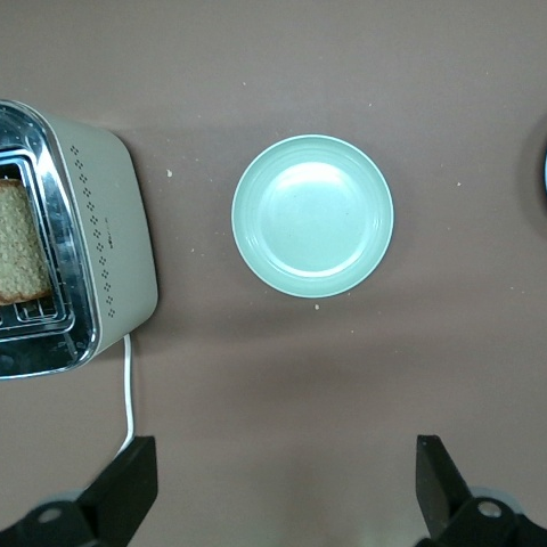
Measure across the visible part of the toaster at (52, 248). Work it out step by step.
Physical size ≈ 23.7 cm
Edges: (52, 115), (52, 372)
Size in the image = 372 − 115 = 257 px
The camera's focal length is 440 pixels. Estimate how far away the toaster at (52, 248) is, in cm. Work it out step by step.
Distance from the camera = focal length × physical size / size in the image = 440 × 23.7 / 257 = 40.6 cm
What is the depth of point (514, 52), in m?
0.528
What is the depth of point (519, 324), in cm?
58.8
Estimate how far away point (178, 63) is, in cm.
53.3
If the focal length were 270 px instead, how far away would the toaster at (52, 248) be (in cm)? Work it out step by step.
Distance from the camera = focal length × physical size / size in the image = 270 × 23.7 / 257 = 24.9 cm
